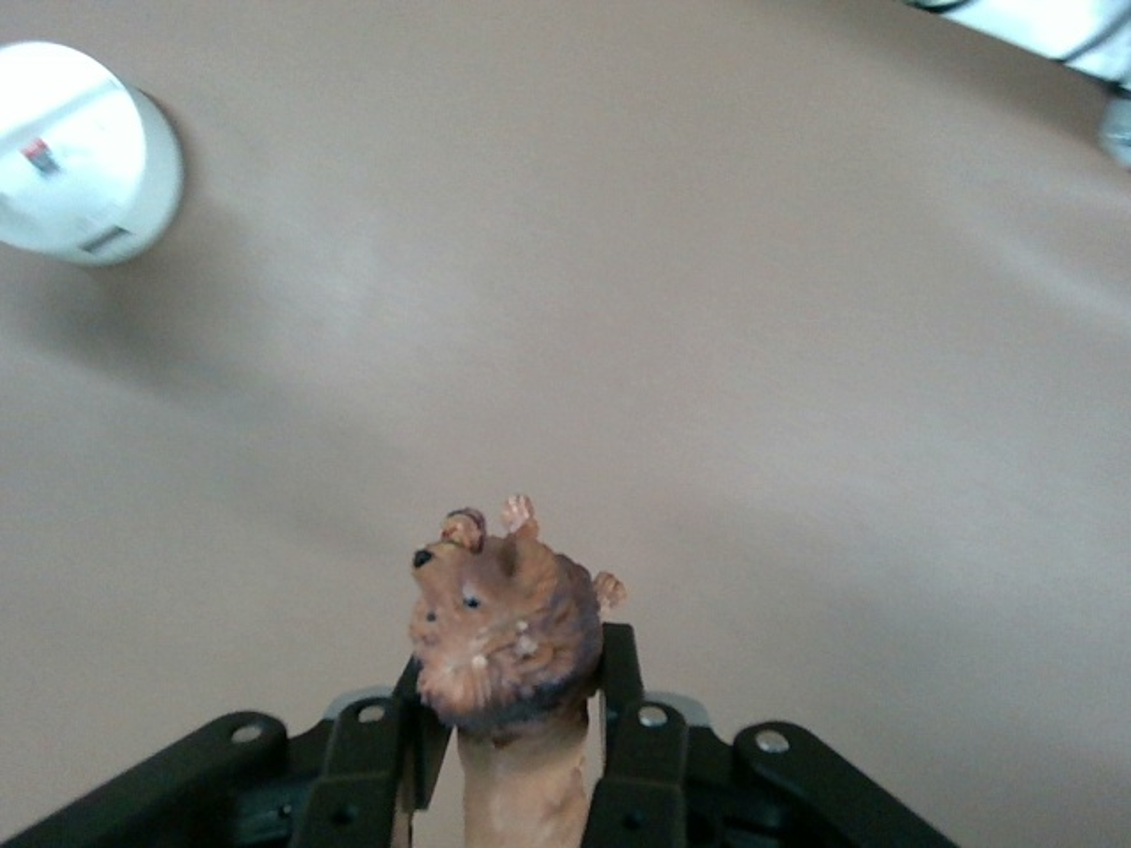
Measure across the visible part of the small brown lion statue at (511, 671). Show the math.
Real span ≈ 3.0 cm
Edges: (421, 669), (593, 674)
Span in pixels = √((593 - 421)² + (674 - 669)²) = 172 px
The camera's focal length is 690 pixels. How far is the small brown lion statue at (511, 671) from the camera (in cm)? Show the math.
Distance = focal length × real span / span in pixels = 690 × 3.0 / 172 = 12.0 cm
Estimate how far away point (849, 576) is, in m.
0.420
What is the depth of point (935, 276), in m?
0.414
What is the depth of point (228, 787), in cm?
10.0
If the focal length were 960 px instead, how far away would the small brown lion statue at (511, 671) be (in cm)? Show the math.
Distance = focal length × real span / span in pixels = 960 × 3.0 / 172 = 16.7 cm
